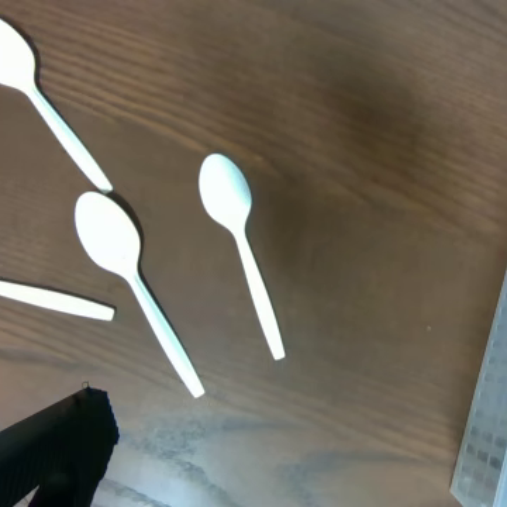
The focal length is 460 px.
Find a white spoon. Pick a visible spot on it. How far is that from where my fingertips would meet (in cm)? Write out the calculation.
Where the fingertips would meet: at (316, 416), depth ≈ 9.5 cm
White spoon: at (226, 195), depth ≈ 35.8 cm
Ahead = object depth - fingertip depth = 35.8 - 9.5 = 26.3 cm
Right of the fingertips ≈ -7.4 cm
Down from the fingertips ≈ -8.0 cm
Straight-line distance = √(ahead² + right² + down²) = √(26.3² + (-7.4)² + (-8.0)²) = 28.5 cm
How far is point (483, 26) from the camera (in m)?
0.425
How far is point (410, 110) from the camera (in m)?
0.398
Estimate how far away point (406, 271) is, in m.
0.371
